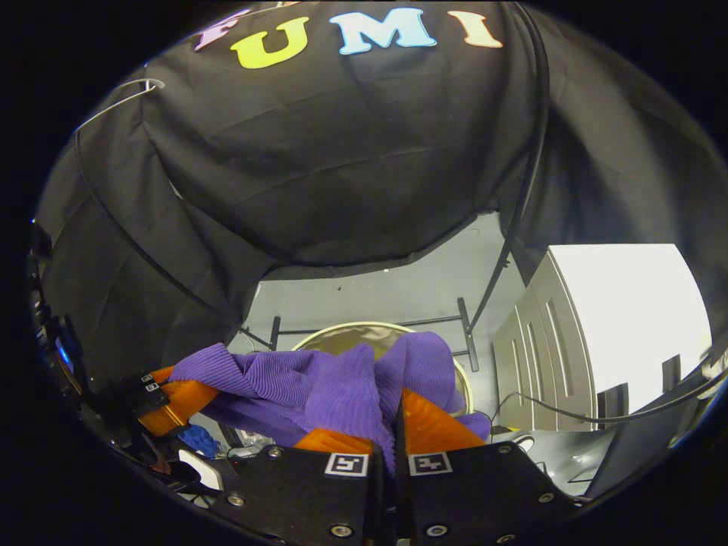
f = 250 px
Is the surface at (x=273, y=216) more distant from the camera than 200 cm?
no
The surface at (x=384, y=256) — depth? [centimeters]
133.1 cm
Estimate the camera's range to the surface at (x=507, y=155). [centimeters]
85.9 cm
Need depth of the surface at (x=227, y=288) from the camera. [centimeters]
119.0 cm
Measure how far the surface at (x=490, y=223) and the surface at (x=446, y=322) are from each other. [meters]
0.709 m
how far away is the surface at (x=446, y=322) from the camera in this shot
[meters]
0.987 m
